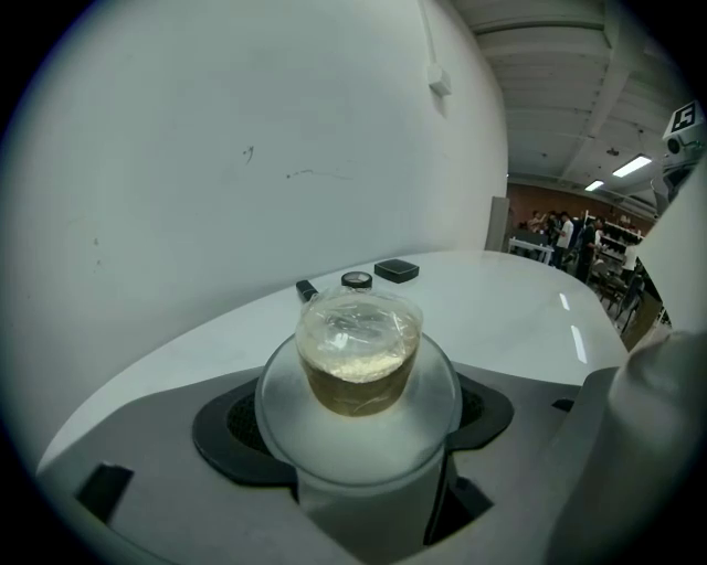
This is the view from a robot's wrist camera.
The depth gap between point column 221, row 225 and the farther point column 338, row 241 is 131 mm.
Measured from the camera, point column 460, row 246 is 756 mm away.
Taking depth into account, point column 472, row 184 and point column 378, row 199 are 699 mm apart.
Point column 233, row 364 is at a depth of 127 mm.
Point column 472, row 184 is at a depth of 668 mm.
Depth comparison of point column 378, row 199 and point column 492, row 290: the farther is point column 378, row 199.
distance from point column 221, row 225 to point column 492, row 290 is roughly 407 mm
